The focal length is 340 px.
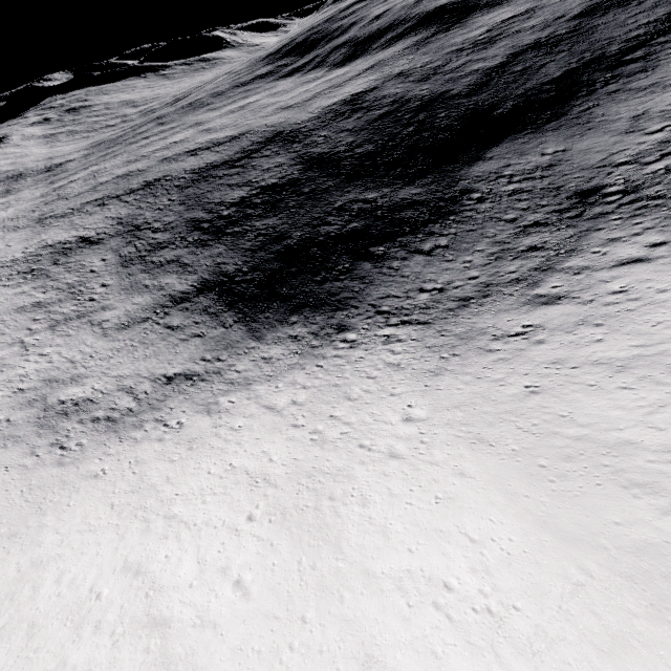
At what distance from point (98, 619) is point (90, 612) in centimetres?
74

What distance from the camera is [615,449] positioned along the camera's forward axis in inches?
598

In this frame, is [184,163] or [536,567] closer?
[536,567]

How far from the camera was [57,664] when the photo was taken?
538 inches

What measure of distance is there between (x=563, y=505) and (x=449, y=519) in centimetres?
460

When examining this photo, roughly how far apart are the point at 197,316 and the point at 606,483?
38.8 m

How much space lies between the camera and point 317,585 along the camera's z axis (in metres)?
13.6

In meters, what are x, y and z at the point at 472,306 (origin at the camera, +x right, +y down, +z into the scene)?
(11.69, -2.46, 28.66)

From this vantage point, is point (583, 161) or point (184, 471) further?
point (583, 161)

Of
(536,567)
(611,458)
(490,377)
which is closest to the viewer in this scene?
(536,567)

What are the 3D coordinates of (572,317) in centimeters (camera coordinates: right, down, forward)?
(1642, -127, 2320)

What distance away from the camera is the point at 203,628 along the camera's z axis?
13273mm

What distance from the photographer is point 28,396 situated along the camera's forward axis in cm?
3166

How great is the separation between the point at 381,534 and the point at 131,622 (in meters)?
11.4

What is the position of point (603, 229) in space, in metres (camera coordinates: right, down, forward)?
(22.12, -8.79, 27.70)

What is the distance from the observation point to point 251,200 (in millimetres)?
55312

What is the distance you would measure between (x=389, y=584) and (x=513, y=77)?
217 ft

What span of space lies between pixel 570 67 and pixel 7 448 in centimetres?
7661

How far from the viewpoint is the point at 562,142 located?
3784cm

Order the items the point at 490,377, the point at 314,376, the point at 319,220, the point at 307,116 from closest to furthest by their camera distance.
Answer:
the point at 490,377, the point at 314,376, the point at 319,220, the point at 307,116

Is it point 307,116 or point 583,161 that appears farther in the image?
point 307,116

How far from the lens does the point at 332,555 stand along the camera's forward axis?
14.7m

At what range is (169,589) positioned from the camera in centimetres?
1548
